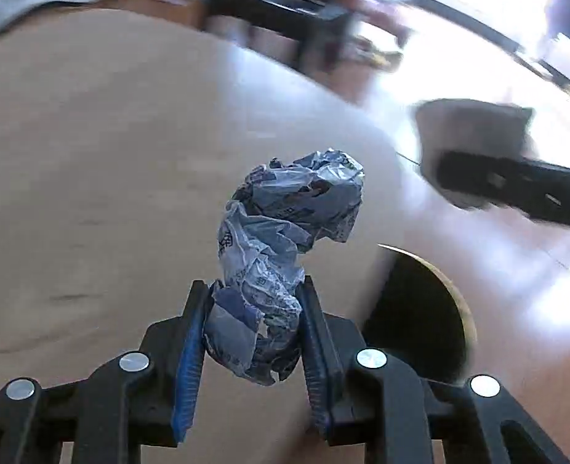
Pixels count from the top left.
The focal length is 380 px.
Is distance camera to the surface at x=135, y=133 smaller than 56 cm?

Yep.

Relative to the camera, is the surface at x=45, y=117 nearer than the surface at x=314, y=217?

Nope.

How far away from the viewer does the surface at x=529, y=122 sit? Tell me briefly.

13 cm.

